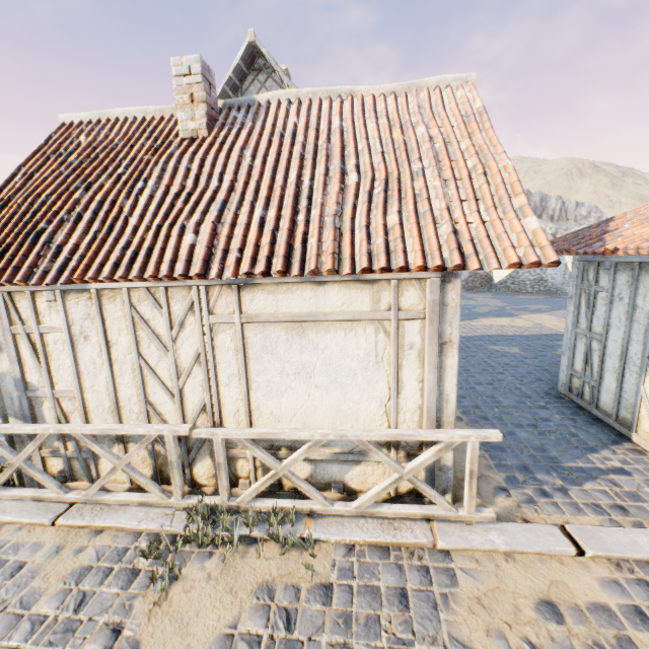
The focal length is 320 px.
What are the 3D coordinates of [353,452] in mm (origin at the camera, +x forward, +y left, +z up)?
(4047, -360, -1600)

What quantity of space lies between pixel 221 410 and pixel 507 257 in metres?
3.73

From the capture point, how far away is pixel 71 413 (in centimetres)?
437

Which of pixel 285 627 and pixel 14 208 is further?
pixel 14 208

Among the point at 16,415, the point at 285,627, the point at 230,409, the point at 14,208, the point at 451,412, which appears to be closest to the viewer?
the point at 285,627

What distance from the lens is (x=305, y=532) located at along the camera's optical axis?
369cm

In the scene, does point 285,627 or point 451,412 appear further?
point 451,412

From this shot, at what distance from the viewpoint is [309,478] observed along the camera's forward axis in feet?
13.7

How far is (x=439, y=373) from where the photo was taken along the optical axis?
3768mm

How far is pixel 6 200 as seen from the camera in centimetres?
493

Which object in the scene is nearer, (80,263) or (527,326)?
(80,263)

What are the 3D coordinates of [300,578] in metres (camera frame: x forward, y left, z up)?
(3.22, 0.24, -2.52)

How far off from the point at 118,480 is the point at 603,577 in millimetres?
5729

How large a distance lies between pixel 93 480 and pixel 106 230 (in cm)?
344

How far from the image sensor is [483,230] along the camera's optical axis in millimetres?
3568

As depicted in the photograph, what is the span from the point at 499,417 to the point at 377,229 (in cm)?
466

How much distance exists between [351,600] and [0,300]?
5308 millimetres

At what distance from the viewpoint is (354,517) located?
3873 millimetres

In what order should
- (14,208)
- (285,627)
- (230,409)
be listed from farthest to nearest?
(14,208)
(230,409)
(285,627)

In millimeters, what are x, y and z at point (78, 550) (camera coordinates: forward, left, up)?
(3650, 2766, -2538)

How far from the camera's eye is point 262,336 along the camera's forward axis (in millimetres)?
3865

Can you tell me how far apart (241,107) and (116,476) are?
6.42 metres

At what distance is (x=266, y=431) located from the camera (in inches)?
147
